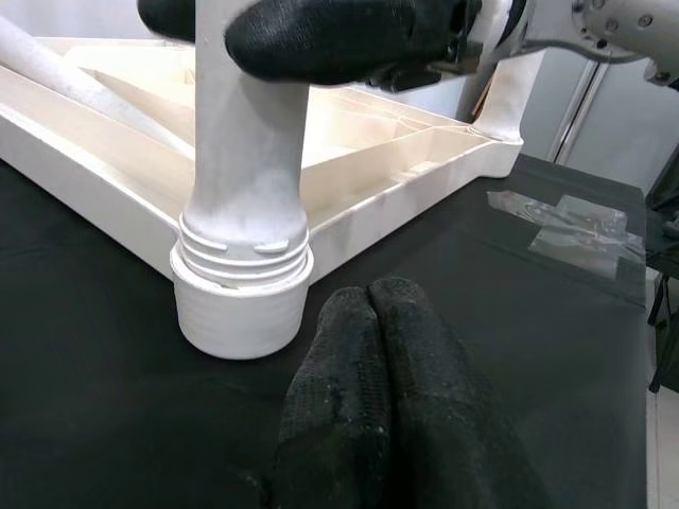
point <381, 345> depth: 7 cm
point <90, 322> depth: 18 cm
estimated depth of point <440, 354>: 7 cm
